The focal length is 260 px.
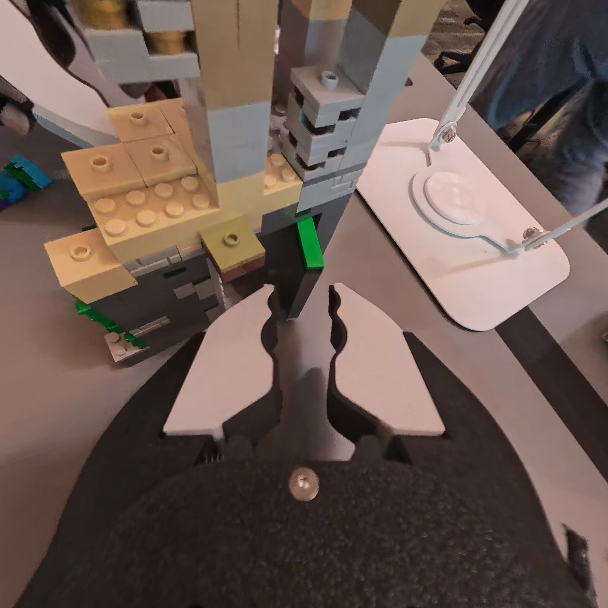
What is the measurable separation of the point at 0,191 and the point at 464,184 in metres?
0.36

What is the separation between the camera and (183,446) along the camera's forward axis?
0.195 feet

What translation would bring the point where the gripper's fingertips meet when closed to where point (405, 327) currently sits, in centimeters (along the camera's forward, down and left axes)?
(4.4, 2.6, -7.5)

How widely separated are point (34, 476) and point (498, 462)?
185 millimetres

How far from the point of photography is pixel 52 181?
178mm

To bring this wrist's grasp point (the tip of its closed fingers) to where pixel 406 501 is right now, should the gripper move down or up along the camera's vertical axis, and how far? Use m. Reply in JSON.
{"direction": "down", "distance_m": 0.045}

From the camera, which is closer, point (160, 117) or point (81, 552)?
point (81, 552)

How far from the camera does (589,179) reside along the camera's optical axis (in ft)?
3.22

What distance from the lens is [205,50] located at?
47mm

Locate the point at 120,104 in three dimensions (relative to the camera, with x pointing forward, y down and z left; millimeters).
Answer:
(218, -171, 157)

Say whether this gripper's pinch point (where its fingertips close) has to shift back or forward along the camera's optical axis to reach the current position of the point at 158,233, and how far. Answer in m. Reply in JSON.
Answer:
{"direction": "back", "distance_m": 0.070}

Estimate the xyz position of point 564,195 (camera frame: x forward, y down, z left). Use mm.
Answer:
(1042, -444, -1063)

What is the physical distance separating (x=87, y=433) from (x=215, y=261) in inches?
4.82

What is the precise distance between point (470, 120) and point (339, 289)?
1.170 feet

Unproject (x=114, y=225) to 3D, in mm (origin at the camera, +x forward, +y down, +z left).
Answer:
(69, -21, 51)

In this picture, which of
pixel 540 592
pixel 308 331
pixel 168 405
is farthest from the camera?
pixel 308 331

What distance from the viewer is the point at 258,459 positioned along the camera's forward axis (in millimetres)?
139

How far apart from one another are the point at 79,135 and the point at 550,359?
1.103ft

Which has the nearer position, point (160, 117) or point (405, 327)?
point (160, 117)

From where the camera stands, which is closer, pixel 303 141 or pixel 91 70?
pixel 303 141

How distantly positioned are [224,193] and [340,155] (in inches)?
1.77

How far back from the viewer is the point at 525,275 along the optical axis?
0.749ft

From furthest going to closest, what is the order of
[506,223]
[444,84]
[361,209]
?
[444,84], [506,223], [361,209]

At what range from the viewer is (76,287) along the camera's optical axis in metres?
0.07

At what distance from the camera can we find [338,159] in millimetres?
93

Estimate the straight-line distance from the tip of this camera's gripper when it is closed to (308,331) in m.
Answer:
0.04

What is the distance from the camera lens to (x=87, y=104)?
0.12 meters
